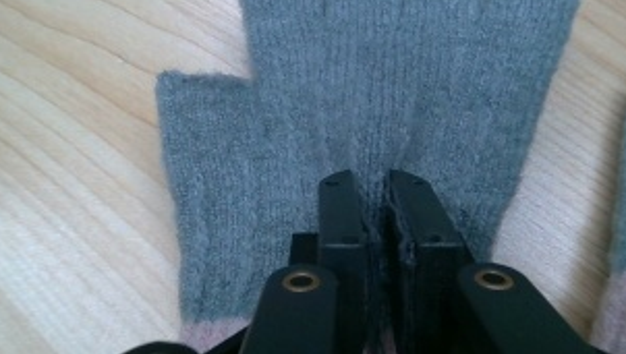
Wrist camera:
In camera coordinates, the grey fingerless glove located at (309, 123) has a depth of 12 centimeters.
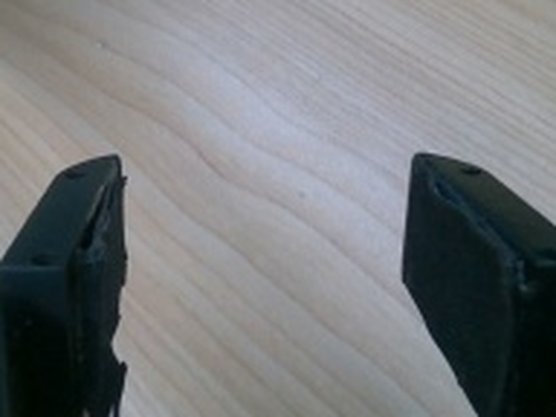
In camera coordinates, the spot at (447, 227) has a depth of 9 centimeters.
